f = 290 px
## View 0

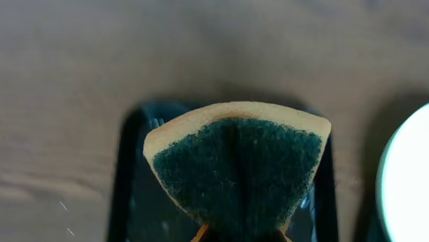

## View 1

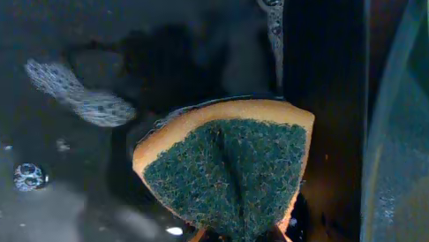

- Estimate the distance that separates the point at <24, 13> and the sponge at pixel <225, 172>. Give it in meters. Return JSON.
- {"result_m": 0.076}
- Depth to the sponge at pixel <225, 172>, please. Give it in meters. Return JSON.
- {"result_m": 0.082}
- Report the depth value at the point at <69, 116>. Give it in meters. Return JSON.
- {"result_m": 0.098}
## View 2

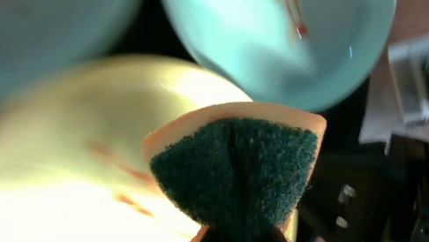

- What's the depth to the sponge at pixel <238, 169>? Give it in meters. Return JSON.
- {"result_m": 0.076}
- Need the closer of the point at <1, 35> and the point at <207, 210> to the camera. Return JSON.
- {"result": "point at <207, 210>"}
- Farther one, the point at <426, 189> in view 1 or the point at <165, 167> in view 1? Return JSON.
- {"result": "point at <426, 189> in view 1"}
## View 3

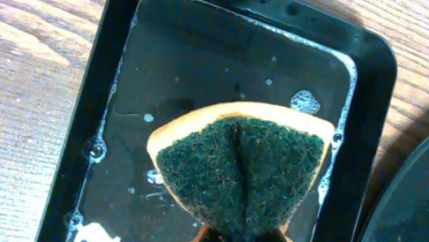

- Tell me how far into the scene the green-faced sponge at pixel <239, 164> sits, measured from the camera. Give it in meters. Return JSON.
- {"result_m": 0.082}
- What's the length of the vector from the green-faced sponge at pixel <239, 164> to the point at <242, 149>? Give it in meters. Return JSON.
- {"result_m": 0.004}
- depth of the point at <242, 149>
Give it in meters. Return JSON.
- {"result_m": 0.082}
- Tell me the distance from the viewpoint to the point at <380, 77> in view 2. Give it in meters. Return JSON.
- {"result_m": 0.261}
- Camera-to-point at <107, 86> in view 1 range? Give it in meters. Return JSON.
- {"result_m": 0.097}
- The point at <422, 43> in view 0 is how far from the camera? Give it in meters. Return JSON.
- {"result_m": 0.337}
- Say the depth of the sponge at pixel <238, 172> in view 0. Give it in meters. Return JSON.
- {"result_m": 0.080}
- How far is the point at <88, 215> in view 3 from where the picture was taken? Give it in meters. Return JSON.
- {"result_m": 0.194}
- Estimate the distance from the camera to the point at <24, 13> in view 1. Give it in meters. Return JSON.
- {"result_m": 0.090}
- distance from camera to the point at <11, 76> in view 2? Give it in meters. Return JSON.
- {"result_m": 0.143}
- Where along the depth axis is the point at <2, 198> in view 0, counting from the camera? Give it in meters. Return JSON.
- {"result_m": 0.267}
